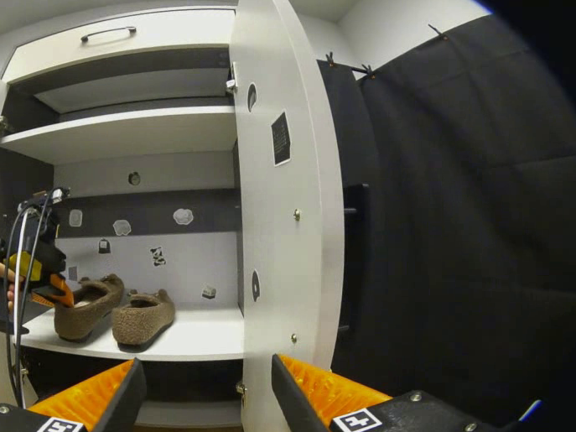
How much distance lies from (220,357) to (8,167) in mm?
617

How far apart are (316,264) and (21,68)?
2.189ft

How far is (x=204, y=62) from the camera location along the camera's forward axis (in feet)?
1.54

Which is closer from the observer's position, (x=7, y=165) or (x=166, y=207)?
(x=7, y=165)

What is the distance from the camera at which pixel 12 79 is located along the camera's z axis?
25.0 cm

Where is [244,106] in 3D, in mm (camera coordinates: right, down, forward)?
(-49, -169, 335)

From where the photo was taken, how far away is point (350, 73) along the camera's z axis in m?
0.93

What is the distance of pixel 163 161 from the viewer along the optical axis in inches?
24.99

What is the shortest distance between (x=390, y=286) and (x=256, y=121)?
0.84 m

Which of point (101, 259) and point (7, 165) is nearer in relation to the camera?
point (7, 165)

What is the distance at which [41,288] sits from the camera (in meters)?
0.26

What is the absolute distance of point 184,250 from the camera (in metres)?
0.64

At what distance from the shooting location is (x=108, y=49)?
1.094 feet

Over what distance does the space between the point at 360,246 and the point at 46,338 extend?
87.5 cm

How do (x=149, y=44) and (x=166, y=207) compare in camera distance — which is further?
(x=166, y=207)

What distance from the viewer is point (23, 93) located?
1.050ft

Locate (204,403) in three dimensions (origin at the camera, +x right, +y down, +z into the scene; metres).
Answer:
(-0.134, 0.440, 0.406)

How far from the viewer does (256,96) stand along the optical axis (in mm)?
271

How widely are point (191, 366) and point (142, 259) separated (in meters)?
0.35

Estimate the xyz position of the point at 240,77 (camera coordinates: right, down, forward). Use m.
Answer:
(-0.052, -0.232, 0.343)

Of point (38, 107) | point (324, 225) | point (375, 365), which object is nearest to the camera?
point (324, 225)

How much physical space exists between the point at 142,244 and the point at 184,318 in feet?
0.81

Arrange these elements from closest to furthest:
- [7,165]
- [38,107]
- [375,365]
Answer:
[7,165] → [38,107] → [375,365]
